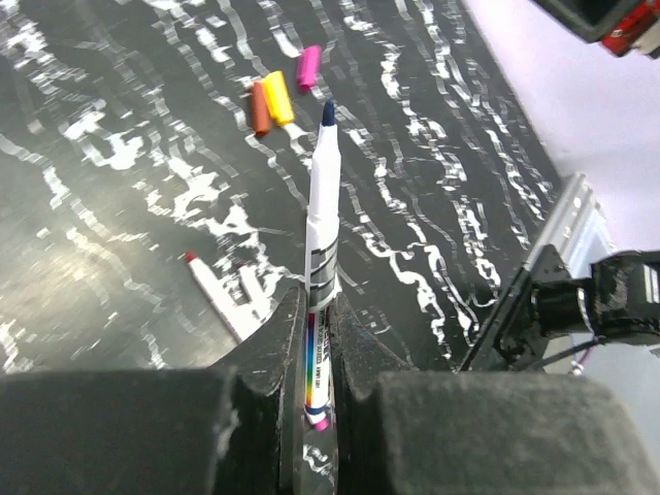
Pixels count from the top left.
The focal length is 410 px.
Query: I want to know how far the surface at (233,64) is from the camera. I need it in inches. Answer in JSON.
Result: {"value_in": 12.5}
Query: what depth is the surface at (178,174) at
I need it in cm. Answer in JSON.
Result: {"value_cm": 27.3}
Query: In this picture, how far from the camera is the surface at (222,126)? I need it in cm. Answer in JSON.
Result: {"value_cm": 30.0}
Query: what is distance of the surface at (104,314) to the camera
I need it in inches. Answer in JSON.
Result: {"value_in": 9.1}
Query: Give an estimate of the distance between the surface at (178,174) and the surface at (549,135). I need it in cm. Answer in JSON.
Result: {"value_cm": 59.7}
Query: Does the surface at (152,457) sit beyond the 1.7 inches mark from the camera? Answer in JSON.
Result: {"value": false}
